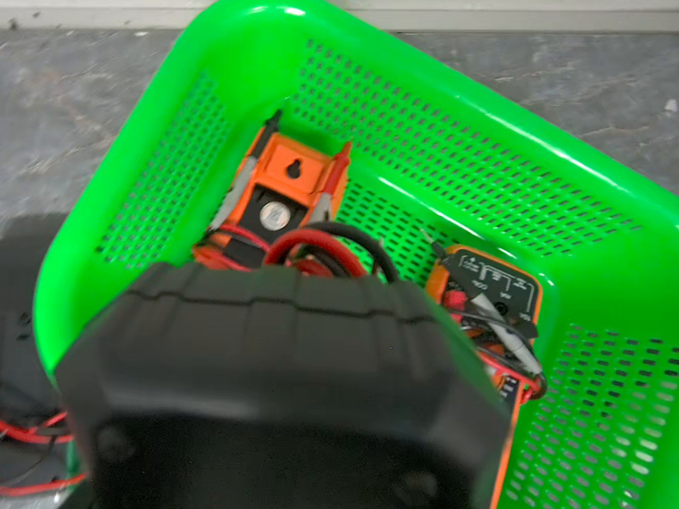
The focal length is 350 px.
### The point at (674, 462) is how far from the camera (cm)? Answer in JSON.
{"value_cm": 23.8}

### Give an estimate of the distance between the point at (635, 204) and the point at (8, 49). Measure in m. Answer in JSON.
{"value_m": 0.483}

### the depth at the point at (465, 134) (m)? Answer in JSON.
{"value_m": 0.248}

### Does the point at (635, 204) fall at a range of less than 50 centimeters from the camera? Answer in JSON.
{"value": true}

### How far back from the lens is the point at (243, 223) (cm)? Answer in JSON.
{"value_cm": 24.3}

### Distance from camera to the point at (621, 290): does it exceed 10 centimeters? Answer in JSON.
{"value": true}

